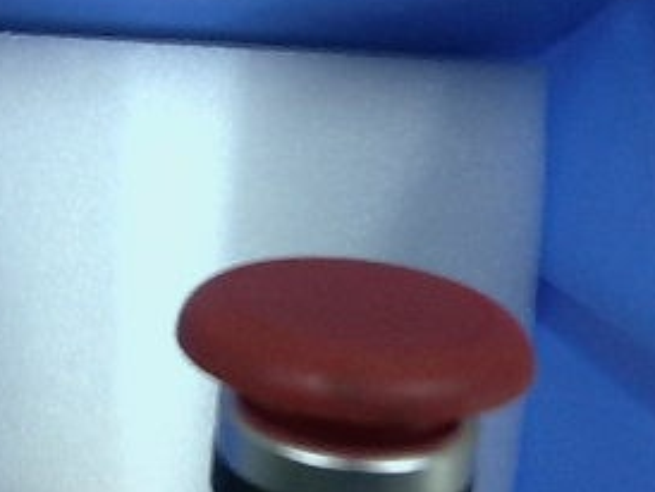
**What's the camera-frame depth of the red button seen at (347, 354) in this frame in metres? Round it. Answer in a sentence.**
The z-distance from the camera to the red button seen at (347, 354) is 0.13 m.

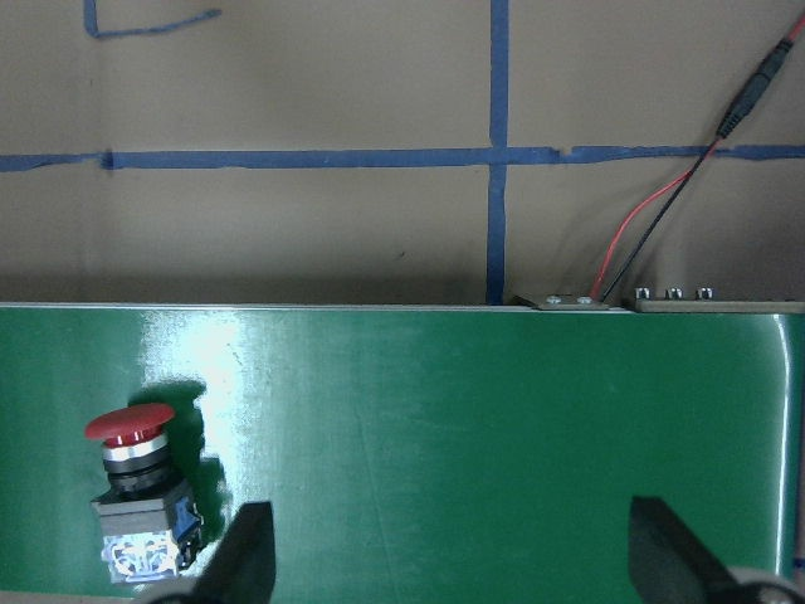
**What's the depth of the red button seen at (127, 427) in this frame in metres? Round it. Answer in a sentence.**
The z-distance from the camera to the red button seen at (127, 427) is 0.28 m.

